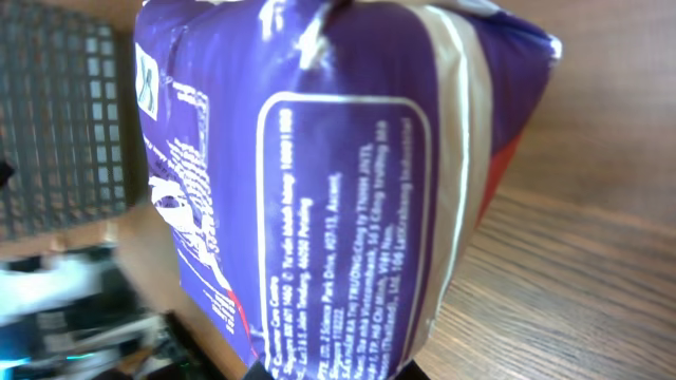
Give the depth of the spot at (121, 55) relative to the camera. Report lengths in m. 0.576 m from the camera.
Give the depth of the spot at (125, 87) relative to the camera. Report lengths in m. 0.589 m from the camera.
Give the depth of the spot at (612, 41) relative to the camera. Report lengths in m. 0.165 m from the camera.
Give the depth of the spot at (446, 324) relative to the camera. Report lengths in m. 0.241 m from the camera.
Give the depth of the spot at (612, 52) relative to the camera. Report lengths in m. 0.165 m from the camera.
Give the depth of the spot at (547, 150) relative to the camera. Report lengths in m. 0.188 m from the camera.
